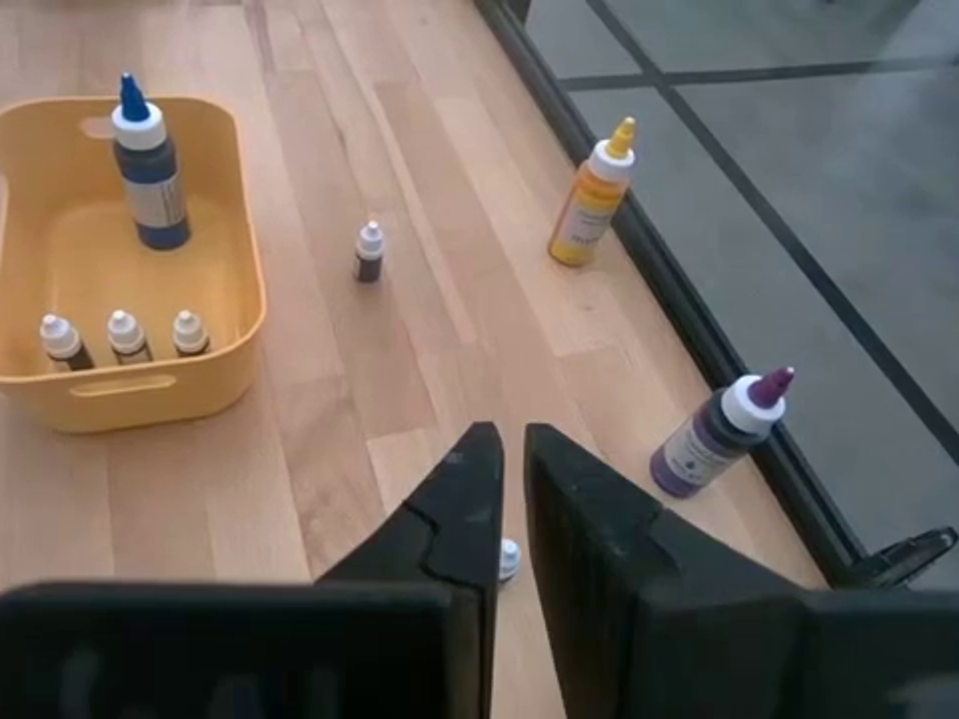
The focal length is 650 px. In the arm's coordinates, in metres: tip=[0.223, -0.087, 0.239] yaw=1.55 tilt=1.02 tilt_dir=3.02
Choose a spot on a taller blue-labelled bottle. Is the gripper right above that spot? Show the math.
Taller blue-labelled bottle: pixel (142, 140)
Where the gripper would land: (373, 715)
Error right in the image ≈ -0.158 m
Error up in the image ≈ 0.273 m
Image right, in the arm's axes = (cos(yaw), sin(yaw)) = (cos(1.55), sin(1.55)) = (0.021, 1.000)
Image up, in the arm's axes = (-sin(yaw), cos(yaw)) = (-1.000, 0.021)
Move = error right * image right + error up * image up = -0.158 * (0.021, 1.000) + 0.273 * (-1.000, 0.021) = (-0.276, -0.152) m
New position = tip + move = (0.223, -0.087) + (-0.276, -0.152) = (-0.053, -0.239) m
Distance to move = sqrt((-0.276)^2 + (-0.152)^2) = 0.315 m
Lined up (within 0.02 m)? 0.315 >= 0.02, so no
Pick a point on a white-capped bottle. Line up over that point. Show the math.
White-capped bottle: pixel (128, 340)
Where the gripper would land: (373, 715)
Error right in the image ≈ -0.149 m
Error up in the image ≈ 0.173 m
Image right, in the arm's axes = (cos(yaw), sin(yaw)) = (cos(1.55), sin(1.55)) = (0.021, 1.000)
Image up, in the arm's axes = (-sin(yaw), cos(yaw)) = (-1.000, 0.021)
Move = error right * image right + error up * image up = -0.149 * (0.021, 1.000) + 0.173 * (-1.000, 0.021) = (-0.176, -0.145) m
New position = tip + move = (0.223, -0.087) + (-0.176, -0.145) = (0.047, -0.232) m
Distance to move = sqrt((-0.176)^2 + (-0.145)^2) = 0.228 m
Lined up before moving (within 0.02 m)? 0.228 >= 0.02, so no
